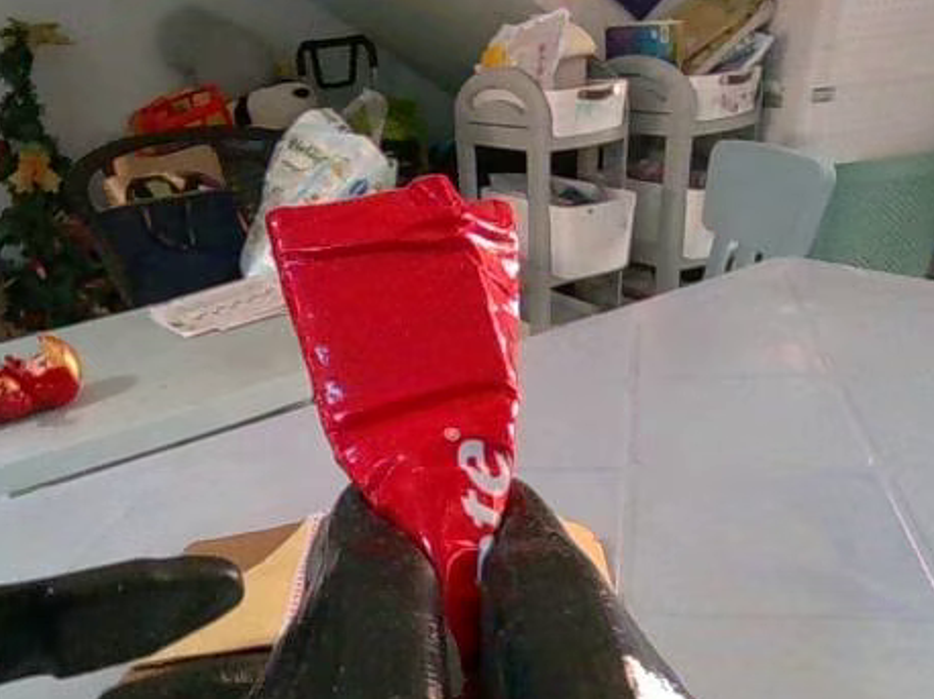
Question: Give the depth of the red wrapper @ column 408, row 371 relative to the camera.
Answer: 8.8 centimetres

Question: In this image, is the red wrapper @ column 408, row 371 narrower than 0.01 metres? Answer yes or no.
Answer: no

